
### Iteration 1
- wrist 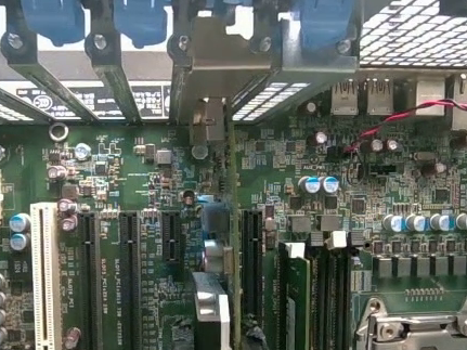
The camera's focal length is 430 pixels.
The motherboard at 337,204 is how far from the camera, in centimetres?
22.8 centimetres.
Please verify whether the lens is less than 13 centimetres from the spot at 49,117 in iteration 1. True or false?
False.

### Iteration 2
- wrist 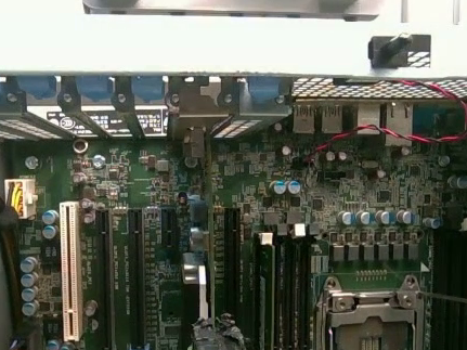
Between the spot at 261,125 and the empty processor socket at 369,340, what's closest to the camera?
The spot at 261,125.
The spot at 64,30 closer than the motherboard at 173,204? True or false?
True.
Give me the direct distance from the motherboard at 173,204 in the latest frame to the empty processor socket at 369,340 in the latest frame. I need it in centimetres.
16.2 centimetres.
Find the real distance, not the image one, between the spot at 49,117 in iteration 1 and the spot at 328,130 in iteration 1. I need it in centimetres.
13.7 centimetres.
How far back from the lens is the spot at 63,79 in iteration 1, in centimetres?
21.1 centimetres.
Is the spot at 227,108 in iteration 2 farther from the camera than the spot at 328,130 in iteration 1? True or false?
False.
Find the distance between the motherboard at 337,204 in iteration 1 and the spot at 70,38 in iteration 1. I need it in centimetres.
16.5 centimetres.
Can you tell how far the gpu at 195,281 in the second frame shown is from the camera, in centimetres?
19.9 centimetres.
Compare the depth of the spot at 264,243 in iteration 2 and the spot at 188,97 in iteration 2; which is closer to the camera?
The spot at 188,97 in iteration 2.
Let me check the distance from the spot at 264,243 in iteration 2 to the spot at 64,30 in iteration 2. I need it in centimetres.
17.8 centimetres.
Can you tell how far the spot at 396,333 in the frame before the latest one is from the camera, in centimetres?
22.7 centimetres.
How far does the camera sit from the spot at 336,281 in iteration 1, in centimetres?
22.4 centimetres.
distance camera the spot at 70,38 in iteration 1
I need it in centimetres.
9.8 centimetres.
